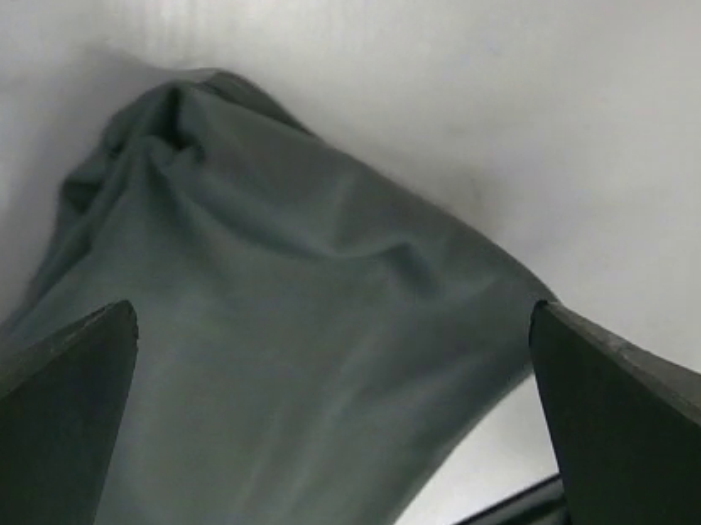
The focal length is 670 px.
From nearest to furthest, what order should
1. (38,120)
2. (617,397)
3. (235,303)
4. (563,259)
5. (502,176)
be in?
(617,397)
(38,120)
(235,303)
(502,176)
(563,259)

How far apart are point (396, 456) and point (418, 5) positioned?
225mm

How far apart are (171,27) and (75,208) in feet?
0.214

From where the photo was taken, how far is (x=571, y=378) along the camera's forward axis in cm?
12.4

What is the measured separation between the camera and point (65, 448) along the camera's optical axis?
11.0 cm

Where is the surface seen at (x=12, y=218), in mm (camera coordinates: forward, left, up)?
(204, 107, 14)

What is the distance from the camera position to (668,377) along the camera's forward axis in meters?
0.098

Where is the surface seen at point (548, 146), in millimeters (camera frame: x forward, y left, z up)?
(319, -95, 56)

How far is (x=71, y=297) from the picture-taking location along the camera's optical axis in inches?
8.52

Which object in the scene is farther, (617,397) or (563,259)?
(563,259)

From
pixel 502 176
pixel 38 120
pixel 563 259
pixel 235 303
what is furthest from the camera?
pixel 563 259

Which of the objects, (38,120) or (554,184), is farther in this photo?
(554,184)

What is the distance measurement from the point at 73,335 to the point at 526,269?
0.858ft

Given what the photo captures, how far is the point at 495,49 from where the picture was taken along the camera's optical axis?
276 millimetres

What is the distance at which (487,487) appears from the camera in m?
0.428

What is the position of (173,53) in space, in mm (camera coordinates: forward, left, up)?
(208, 57, 67)

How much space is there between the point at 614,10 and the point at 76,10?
9.32 inches

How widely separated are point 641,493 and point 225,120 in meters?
0.163

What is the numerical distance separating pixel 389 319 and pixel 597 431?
190mm

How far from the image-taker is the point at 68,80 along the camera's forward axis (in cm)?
19.5

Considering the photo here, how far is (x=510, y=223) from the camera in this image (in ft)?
1.080

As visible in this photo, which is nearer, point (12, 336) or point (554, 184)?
point (12, 336)

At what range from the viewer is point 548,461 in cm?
45.7
